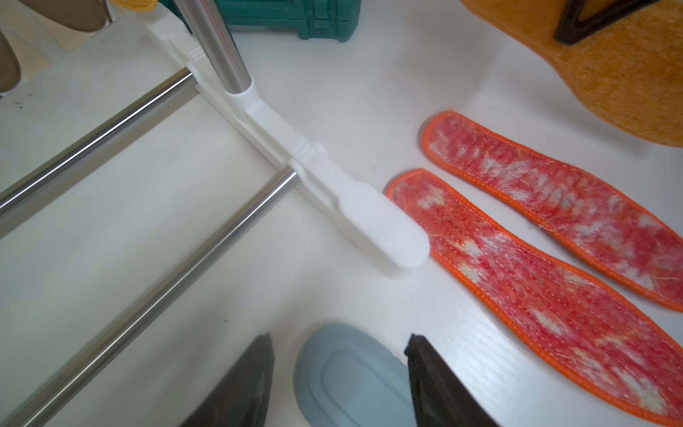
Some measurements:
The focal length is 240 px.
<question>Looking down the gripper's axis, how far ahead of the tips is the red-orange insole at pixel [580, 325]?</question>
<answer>5.7 centimeters</answer>
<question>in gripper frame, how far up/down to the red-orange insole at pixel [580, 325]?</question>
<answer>Down 5.9 centimeters</answer>
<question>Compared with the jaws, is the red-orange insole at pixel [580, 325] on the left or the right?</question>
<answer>Right</answer>
